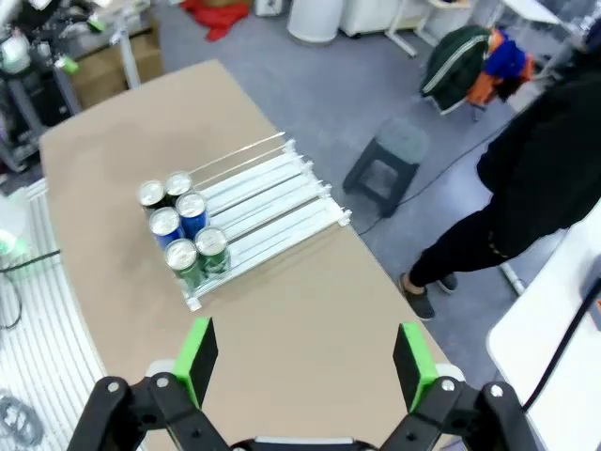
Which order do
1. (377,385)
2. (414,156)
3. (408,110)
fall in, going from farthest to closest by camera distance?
(408,110)
(414,156)
(377,385)

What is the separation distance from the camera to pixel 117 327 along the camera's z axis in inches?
22.81

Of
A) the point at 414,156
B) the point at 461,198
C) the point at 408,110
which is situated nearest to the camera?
the point at 414,156

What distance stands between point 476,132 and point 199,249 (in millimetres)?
2480

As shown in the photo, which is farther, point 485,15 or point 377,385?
point 485,15

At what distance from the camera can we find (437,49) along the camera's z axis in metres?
1.936

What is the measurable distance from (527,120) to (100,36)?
2391mm

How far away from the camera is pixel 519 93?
273.1 centimetres

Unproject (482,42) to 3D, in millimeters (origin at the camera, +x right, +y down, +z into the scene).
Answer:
(1124, -1183, 1621)

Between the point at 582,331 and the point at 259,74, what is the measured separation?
7.599ft

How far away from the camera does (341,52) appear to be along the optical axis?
2.427 metres

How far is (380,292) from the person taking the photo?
0.682 m

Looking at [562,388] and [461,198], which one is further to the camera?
[461,198]

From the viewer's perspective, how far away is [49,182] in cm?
68.7

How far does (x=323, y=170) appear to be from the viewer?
6.291 ft

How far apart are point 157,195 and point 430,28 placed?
332.4 cm

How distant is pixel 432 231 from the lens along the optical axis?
184.9 cm

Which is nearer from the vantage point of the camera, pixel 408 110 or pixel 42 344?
pixel 42 344

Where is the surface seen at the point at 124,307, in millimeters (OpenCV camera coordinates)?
(-345, 143, 598)

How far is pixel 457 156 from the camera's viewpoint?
213.8 centimetres

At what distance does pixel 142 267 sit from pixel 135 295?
6.1 centimetres

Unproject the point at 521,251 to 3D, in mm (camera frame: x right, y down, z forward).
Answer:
(650, 46, 840)

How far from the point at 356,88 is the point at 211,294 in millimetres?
2077
